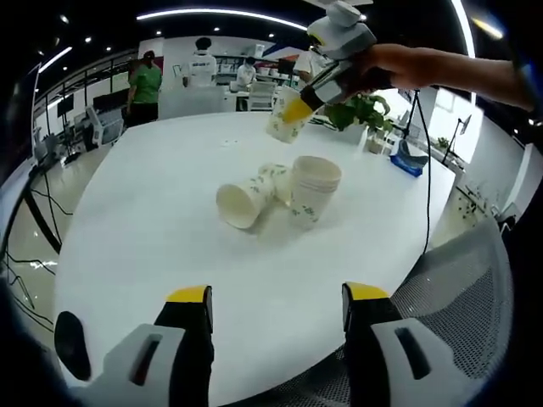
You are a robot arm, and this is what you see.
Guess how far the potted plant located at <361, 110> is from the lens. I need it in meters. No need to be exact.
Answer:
around 0.66 m
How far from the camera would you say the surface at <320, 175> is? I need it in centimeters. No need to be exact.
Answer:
around 28 cm
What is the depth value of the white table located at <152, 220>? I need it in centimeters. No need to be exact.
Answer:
around 26 cm
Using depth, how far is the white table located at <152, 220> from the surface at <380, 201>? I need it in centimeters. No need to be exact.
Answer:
around 51 cm
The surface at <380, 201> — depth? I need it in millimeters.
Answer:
around 404 mm
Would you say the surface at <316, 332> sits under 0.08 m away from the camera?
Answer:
no
